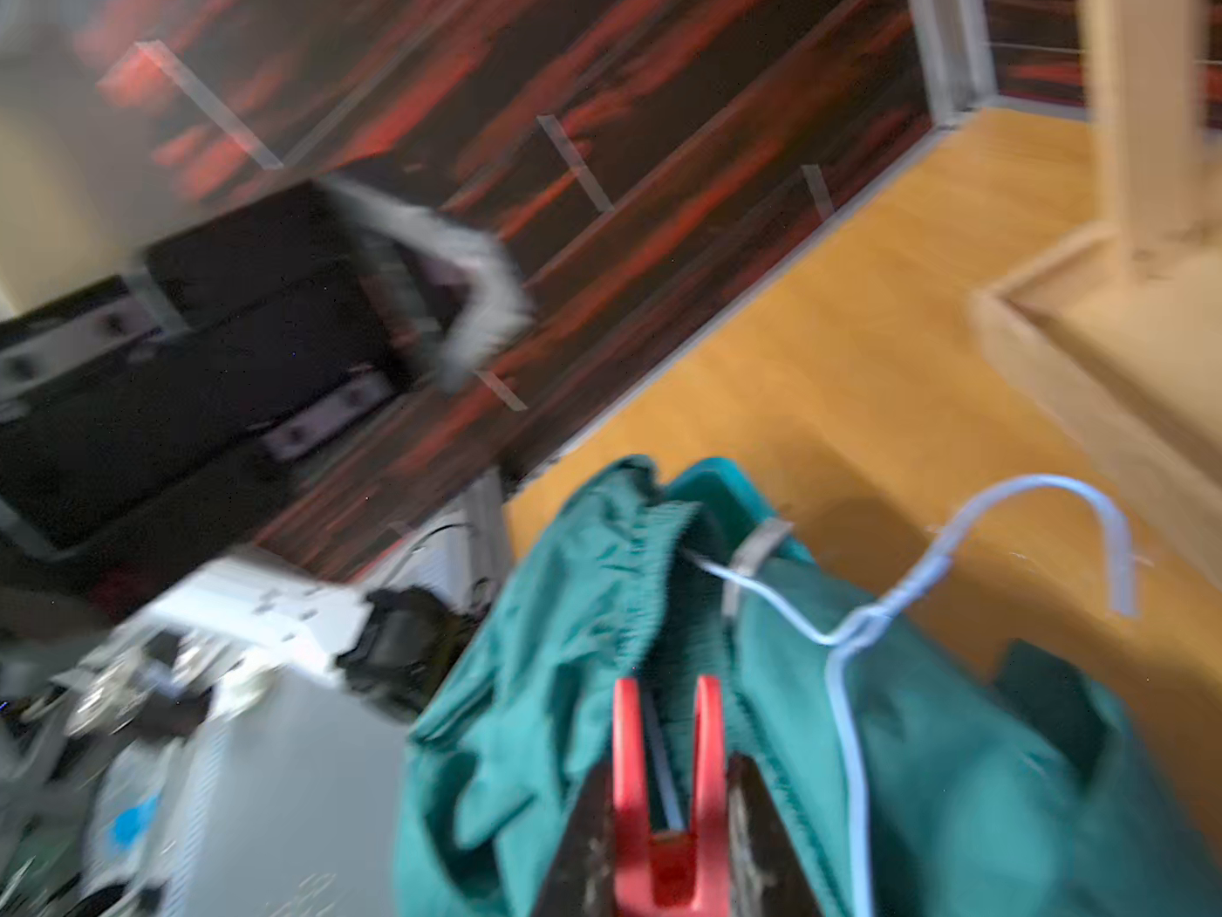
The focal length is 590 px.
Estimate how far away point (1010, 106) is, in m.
0.63
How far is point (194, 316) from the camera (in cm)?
14.6
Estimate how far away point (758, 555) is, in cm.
32.0
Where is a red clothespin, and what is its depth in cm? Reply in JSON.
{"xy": [671, 868], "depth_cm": 8.1}
